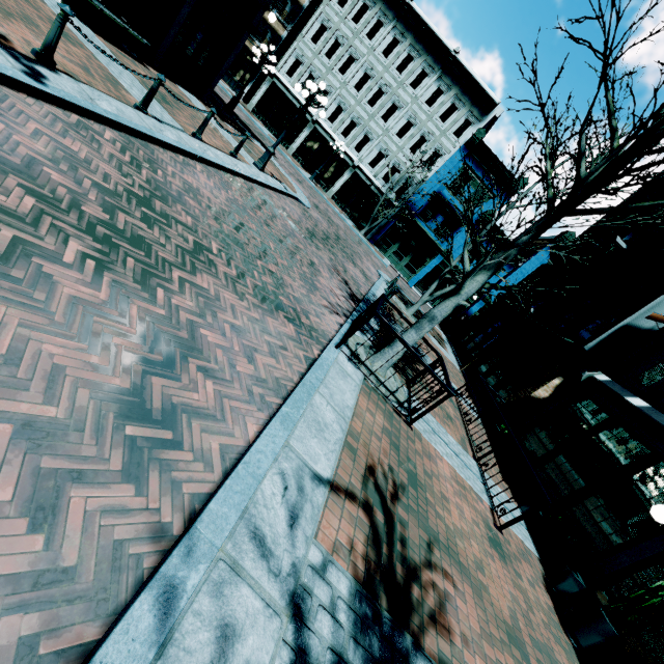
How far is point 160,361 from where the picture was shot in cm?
306

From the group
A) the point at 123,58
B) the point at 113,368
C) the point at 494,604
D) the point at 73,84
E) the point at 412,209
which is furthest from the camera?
the point at 412,209

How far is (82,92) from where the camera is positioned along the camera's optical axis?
544 centimetres

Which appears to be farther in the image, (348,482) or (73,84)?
(73,84)

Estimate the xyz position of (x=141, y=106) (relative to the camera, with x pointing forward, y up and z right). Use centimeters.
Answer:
(695, 473, -399)

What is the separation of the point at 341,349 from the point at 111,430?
4348 mm

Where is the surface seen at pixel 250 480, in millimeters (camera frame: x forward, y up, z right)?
(2711, -1216, -665)

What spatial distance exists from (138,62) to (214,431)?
40.5 ft

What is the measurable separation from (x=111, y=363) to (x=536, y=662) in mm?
5912

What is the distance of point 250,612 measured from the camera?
2061 mm

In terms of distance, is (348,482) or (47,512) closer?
(47,512)

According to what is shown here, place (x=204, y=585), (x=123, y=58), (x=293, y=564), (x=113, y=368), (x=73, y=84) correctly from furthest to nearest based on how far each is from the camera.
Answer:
1. (x=123, y=58)
2. (x=73, y=84)
3. (x=113, y=368)
4. (x=293, y=564)
5. (x=204, y=585)

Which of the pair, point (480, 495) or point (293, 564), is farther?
point (480, 495)

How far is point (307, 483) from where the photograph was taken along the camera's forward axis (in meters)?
3.19

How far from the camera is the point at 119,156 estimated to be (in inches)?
206

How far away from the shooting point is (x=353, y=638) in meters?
2.46

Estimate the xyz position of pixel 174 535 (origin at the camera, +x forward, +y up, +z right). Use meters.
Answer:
(2.18, -1.34, -1.03)

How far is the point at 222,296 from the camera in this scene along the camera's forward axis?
15.3 feet

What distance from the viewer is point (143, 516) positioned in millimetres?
2119

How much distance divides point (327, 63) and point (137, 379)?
32.4 meters

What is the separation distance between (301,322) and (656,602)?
6.76 metres

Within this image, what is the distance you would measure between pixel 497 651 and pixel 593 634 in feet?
8.81

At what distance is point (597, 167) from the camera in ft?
16.6
